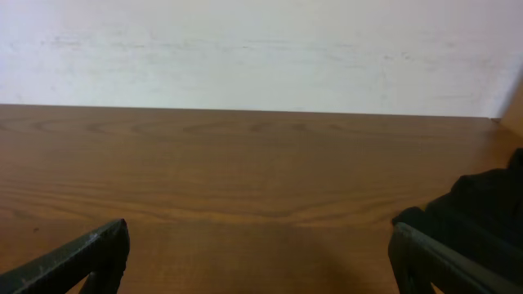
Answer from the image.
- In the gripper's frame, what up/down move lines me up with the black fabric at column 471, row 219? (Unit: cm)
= 14.9 down
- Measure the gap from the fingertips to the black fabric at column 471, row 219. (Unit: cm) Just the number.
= 35.9
